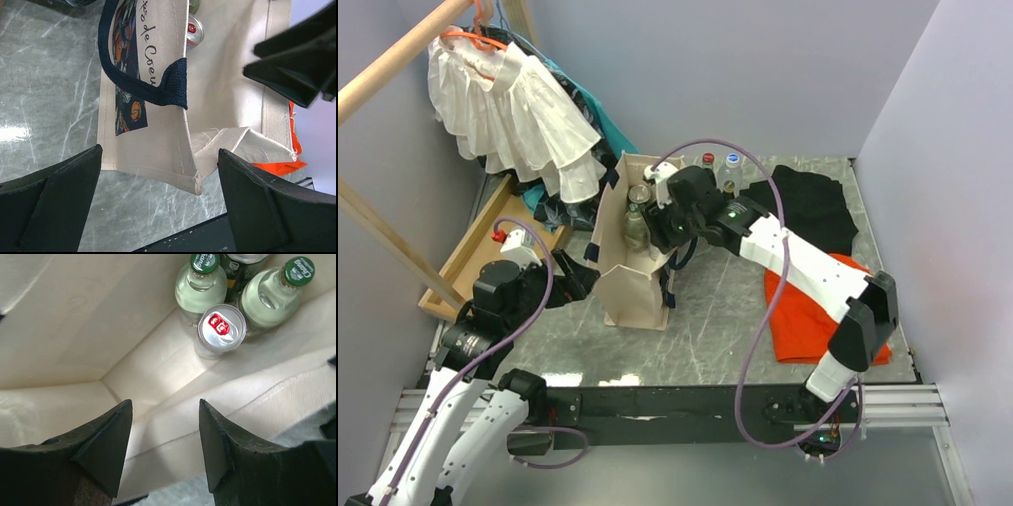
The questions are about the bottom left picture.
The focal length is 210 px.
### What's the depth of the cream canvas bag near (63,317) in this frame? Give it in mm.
188

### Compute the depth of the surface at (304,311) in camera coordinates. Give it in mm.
225

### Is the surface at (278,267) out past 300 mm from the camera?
No.

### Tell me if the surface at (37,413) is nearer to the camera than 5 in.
No.

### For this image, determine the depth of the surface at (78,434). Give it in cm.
8.4

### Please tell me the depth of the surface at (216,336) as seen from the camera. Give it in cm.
22.5

